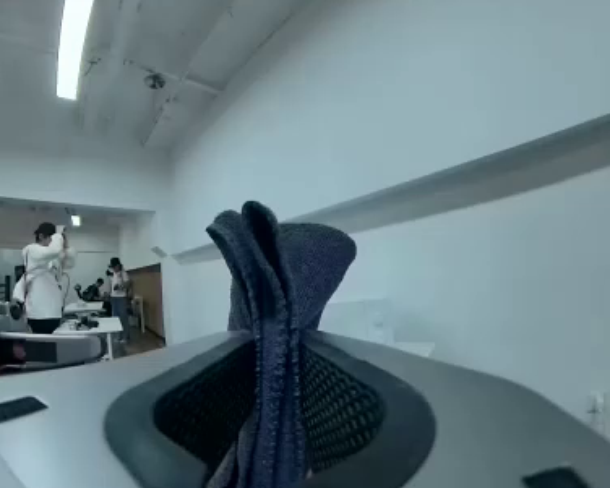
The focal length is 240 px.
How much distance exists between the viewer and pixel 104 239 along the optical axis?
4.800 metres

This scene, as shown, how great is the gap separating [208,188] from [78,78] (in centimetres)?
163.7

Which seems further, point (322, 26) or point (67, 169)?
point (67, 169)

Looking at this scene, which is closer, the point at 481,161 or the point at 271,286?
the point at 271,286

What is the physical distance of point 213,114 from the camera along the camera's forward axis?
2362 mm

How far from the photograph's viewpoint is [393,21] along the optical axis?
0.974 metres

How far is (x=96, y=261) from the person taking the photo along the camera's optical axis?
4.643 m

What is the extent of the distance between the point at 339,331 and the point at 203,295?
2.269 metres

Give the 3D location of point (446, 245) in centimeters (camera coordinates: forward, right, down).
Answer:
(108.6, 66.6, 2.0)

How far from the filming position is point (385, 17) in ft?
3.264

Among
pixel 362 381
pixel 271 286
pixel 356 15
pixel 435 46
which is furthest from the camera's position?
pixel 356 15

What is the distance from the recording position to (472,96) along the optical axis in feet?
2.659

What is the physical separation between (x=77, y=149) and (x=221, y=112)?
223.1 centimetres

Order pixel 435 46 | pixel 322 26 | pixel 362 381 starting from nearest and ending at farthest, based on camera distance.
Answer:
1. pixel 362 381
2. pixel 435 46
3. pixel 322 26

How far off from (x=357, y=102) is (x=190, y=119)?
2442mm

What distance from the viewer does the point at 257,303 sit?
3.88 inches

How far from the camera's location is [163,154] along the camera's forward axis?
3.271 m

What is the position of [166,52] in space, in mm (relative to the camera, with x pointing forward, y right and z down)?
(1678, -1302, -1805)

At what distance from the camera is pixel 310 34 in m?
1.361

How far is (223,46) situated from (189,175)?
1.624 meters

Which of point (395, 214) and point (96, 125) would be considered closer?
point (395, 214)

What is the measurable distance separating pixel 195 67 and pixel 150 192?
203.7 centimetres

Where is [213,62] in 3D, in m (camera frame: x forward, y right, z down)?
(1.825, -0.844, -1.705)
